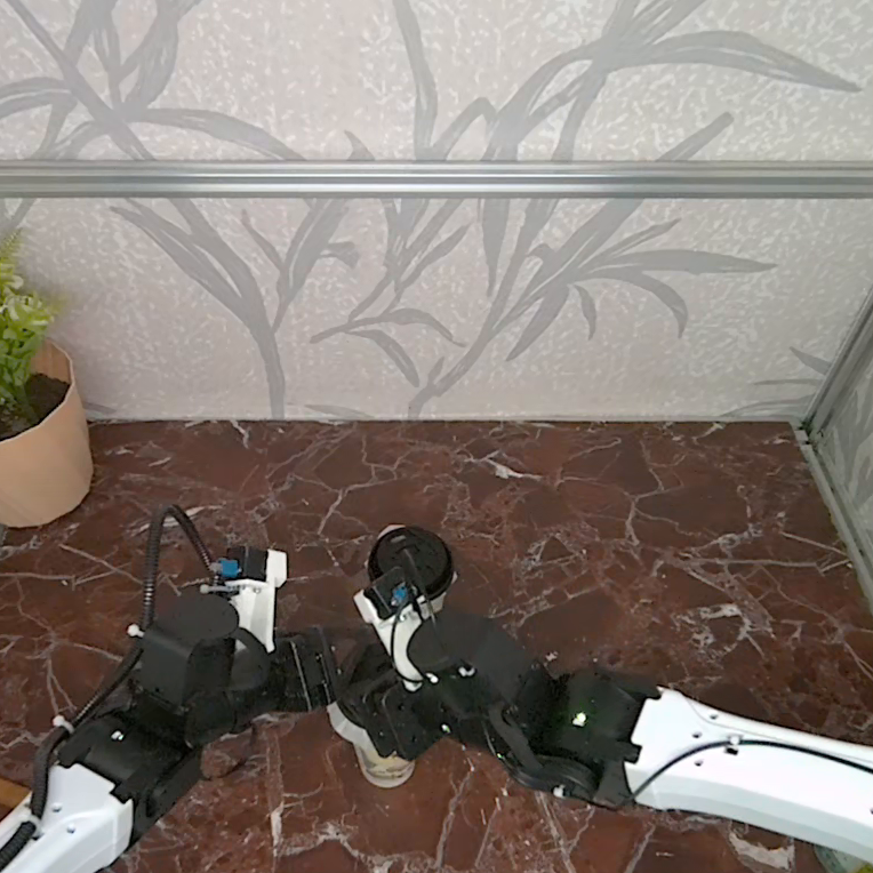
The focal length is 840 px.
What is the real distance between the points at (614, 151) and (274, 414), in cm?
59.1
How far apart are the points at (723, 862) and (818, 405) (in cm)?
70.2
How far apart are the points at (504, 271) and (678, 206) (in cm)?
22.0
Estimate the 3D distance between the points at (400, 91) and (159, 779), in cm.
73.6
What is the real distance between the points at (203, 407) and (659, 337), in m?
0.666
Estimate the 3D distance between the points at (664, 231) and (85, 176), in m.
0.696
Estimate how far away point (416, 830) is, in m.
0.866
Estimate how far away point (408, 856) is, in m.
0.849
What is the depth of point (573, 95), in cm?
91.5
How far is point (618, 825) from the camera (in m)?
0.871
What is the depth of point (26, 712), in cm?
94.8
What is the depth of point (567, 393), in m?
1.242
